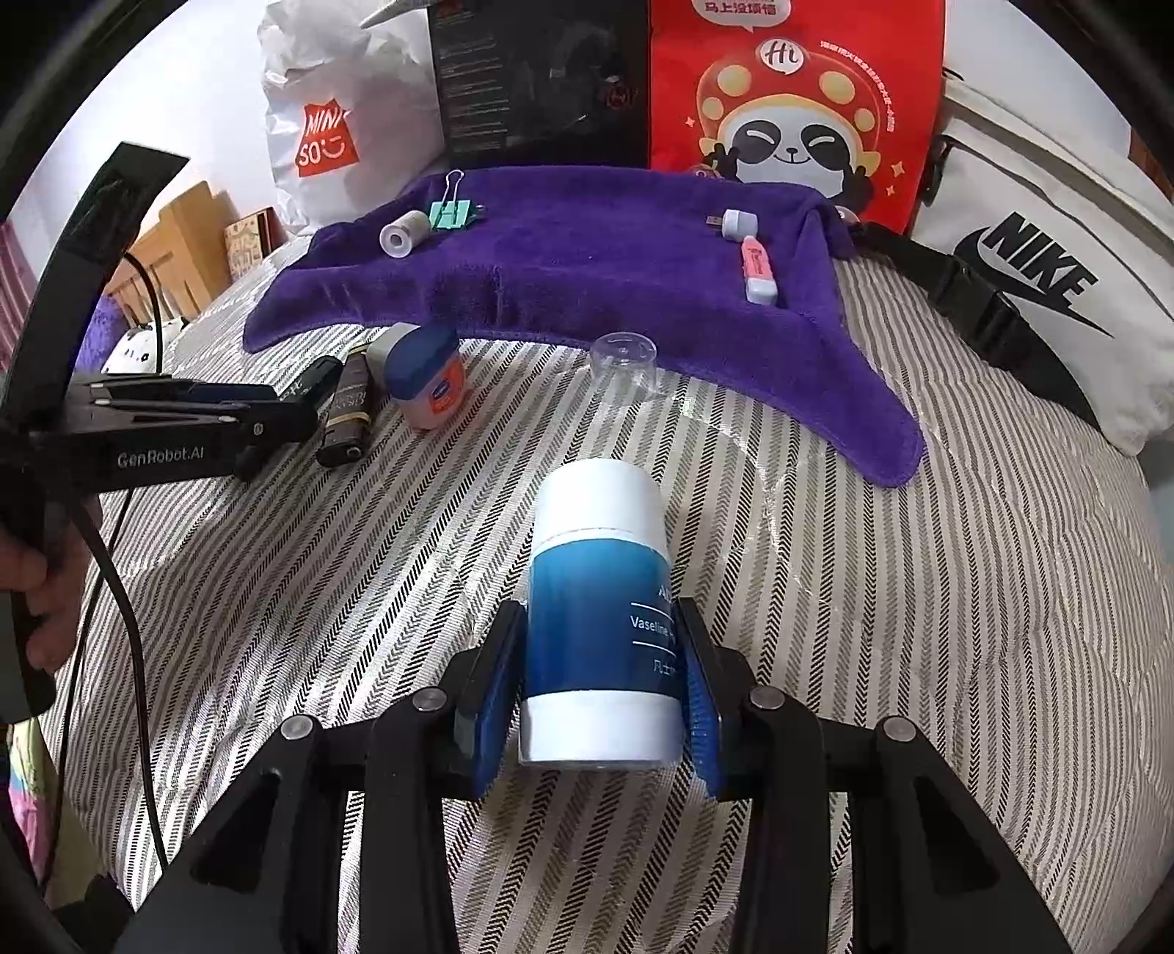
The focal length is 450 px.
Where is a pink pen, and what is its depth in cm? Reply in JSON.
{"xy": [756, 266], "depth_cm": 21.8}
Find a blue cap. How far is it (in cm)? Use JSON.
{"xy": [425, 349], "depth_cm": 15.3}
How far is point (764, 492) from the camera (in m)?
0.15
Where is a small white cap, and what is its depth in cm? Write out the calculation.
Pixel: (593, 498)
Edge pixels: (535, 508), (662, 510)
Apparent size = √((662 - 535)² + (510 - 508)²) = 127 px
Physical size ≈ 3.2 cm
Distance from the camera = focal length × physical size / apparent size = 450 × 3.2 / 127 = 11.3 cm
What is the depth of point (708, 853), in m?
0.09
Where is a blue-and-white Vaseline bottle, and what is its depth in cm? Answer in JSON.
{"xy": [601, 690], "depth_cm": 8.1}
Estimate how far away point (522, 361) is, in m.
0.20
